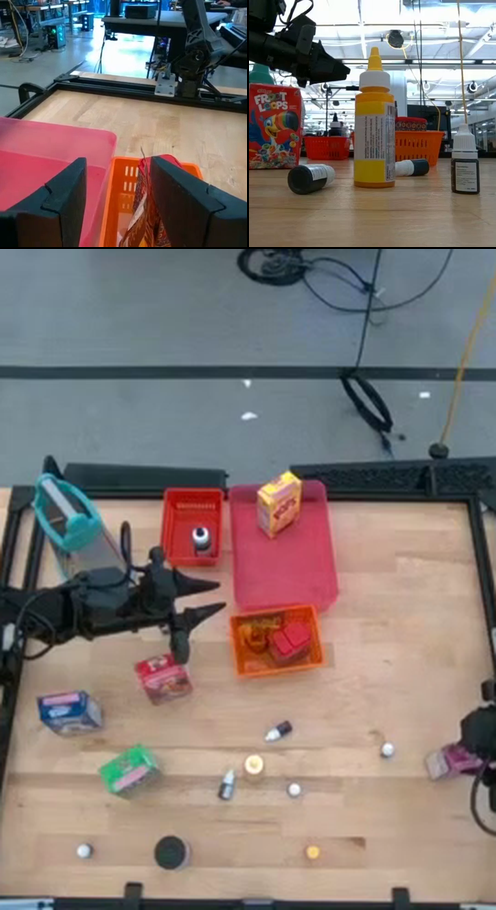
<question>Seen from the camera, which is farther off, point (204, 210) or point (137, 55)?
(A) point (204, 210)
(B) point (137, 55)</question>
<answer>(B) point (137, 55)</answer>
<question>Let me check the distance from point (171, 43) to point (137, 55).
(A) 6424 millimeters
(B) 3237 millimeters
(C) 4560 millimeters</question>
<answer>(B) 3237 millimeters</answer>
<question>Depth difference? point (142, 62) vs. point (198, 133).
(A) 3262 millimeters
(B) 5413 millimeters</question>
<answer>(A) 3262 millimeters</answer>
